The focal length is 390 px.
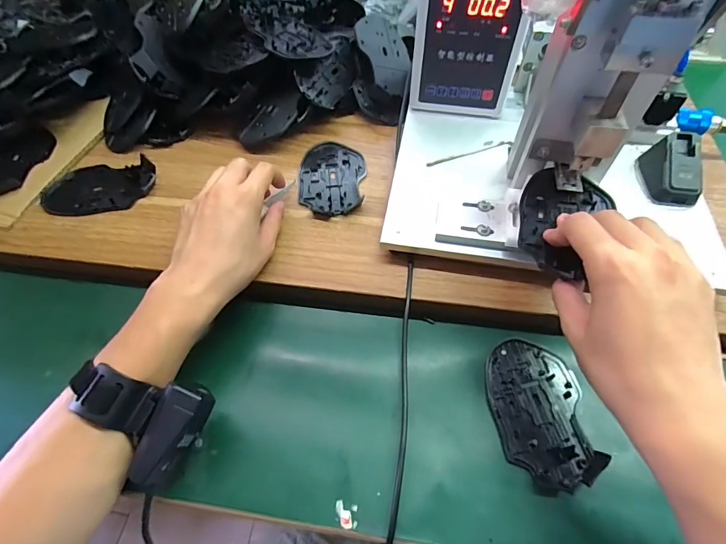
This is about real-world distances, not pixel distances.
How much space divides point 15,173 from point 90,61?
6.72 inches

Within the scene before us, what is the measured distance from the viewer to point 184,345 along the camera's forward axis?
31.1cm

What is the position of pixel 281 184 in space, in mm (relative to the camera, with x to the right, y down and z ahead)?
(-84, -90, 407)

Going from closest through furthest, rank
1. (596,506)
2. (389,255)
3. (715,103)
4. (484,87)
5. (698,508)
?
(698,508) < (596,506) < (389,255) < (484,87) < (715,103)

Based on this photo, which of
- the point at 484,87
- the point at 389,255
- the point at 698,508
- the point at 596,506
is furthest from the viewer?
the point at 484,87

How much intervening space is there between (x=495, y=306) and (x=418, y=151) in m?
0.190

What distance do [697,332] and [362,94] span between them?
421 millimetres

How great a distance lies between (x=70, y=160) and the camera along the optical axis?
45.9 centimetres

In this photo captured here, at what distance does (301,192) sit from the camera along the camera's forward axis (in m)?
0.433

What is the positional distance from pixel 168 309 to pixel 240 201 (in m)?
0.105

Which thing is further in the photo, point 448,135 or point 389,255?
point 448,135

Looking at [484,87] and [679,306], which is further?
[484,87]

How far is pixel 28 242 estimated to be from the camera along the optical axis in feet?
1.297

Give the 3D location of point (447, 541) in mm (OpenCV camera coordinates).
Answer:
(60, 192, 280)

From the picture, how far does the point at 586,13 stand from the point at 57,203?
0.512 metres

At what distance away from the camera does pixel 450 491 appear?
0.295 metres

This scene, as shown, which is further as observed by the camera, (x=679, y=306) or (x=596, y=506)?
(x=596, y=506)

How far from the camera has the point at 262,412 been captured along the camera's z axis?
1.082 ft

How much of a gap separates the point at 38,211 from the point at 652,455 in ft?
1.860

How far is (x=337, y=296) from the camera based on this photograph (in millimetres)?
359

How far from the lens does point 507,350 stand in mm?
350

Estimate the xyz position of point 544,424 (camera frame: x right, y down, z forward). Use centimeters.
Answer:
(14.6, 12.3, 31.8)

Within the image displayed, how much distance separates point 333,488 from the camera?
30.0 centimetres
